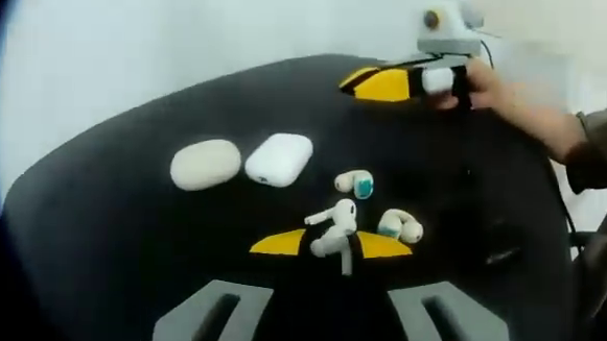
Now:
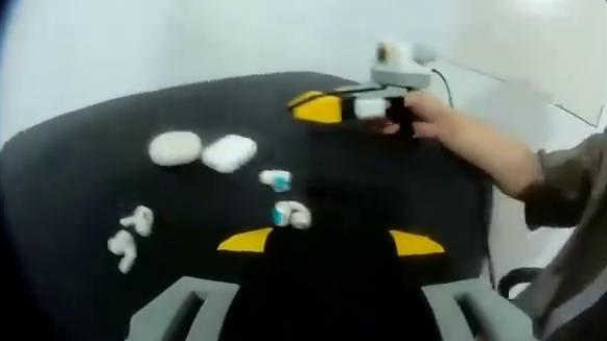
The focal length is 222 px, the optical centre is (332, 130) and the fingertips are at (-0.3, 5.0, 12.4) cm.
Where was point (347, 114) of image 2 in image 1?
[414, 89]
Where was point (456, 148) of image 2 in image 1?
[508, 117]
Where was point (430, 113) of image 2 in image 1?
[485, 81]
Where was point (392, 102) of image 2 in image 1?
[456, 72]
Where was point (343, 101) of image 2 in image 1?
[409, 74]
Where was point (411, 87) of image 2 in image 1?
[468, 54]
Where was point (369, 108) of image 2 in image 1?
[438, 80]
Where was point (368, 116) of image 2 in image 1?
[437, 89]
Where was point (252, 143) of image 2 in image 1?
[306, 141]
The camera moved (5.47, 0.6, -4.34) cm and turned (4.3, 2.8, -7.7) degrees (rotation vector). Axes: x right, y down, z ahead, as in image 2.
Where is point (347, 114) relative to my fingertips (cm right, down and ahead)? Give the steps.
In image 1: (414, 89)
Lens distortion: too large to triangulate
Estimated depth ≈ 24.3 cm
Right of the camera = (x - centre x) * depth / focal length = (347 - 332) * 24.3 / 222 = 1.6 cm
Down from the camera = (y - centre y) * depth / focal length = (114 - 130) * 24.3 / 222 = -1.8 cm
Offset = (right, down, depth) - fingertips = (1.6, -1.8, 24.3) - (-0.3, 5.0, 12.4) = (1.9, -6.8, 11.9) cm
Between the fingers? no
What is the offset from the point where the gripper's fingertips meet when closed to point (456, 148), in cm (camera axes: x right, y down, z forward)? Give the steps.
In image 1: (508, 117)
Lens distortion: too large to triangulate
Estimated depth ≈ 28.0 cm
Right of the camera ≈ 17.5 cm
Down from the camera ≈ 2.6 cm
Offset = (right, down, depth) - fingertips = (17.5, 2.6, 28.0) - (-0.3, 5.0, 12.4) = (17.8, -2.4, 15.6) cm
Between the fingers? no
